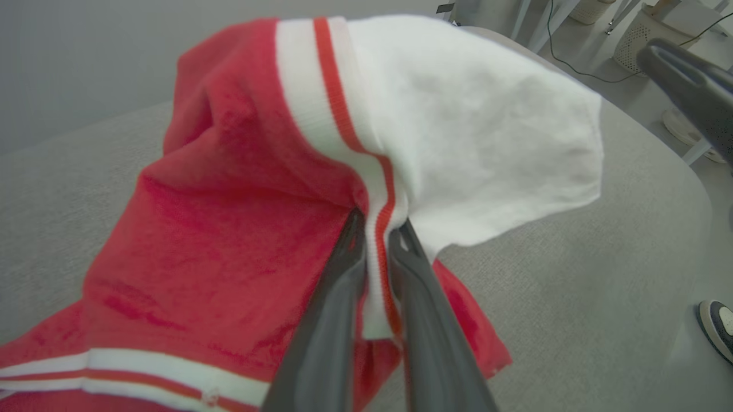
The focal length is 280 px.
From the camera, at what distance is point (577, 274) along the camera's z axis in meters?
0.251

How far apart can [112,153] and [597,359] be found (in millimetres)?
430

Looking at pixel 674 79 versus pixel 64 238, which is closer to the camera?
pixel 674 79

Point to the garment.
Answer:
(229, 229)

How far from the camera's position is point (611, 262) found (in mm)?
270

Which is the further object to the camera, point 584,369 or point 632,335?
point 632,335

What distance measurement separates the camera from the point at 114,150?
0.226 m

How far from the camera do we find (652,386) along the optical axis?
214 mm

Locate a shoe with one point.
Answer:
(718,326)

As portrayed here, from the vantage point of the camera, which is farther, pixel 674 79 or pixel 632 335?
pixel 632 335

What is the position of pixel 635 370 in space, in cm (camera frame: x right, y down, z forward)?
(22.5, 14.5, 21.8)

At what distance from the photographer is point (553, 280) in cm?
24.2

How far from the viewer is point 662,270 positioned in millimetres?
284

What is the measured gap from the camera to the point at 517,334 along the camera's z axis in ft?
0.681

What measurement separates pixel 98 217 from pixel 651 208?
1.880 feet

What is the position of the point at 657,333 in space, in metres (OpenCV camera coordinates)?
(0.269, 0.127, 0.241)

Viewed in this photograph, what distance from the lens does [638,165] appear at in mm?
386

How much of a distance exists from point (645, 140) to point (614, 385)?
1.372 feet

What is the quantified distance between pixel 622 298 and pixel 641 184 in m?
0.203
